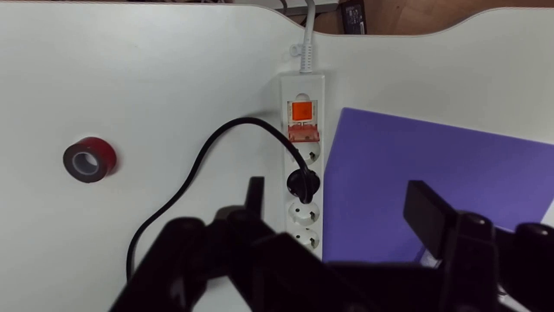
Looking at this photo, what's the depth of the long white power strip at column 303, row 84? [mm]
=> 342 mm
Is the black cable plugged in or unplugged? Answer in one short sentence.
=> The black cable is plugged in.
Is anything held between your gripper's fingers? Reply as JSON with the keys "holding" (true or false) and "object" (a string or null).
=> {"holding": false, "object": null}
In terms of distance to the camera, which is greater: the spot at column 496, row 55 or the spot at column 181, row 231?
=> the spot at column 496, row 55
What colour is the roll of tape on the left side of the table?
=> Red
